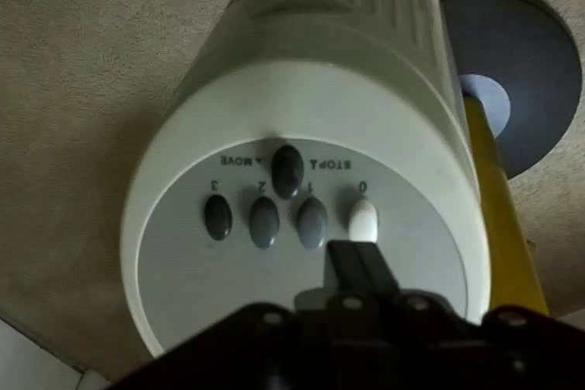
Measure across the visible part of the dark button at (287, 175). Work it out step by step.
Actual size ≈ 1.8 cm
Edges: (287, 144), (287, 199)
Apparent size = 199 - 144 = 55 px
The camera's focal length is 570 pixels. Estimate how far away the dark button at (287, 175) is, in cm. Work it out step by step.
Distance = focal length · actual size / apparent size = 570 · 1.8 / 55 = 18.7 cm
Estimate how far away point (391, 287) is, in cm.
13.7
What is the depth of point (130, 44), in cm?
97.2
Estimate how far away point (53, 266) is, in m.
1.337
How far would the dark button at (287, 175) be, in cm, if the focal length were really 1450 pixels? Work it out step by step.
Distance = focal length · actual size / apparent size = 1450 · 1.8 / 55 = 47.5 cm
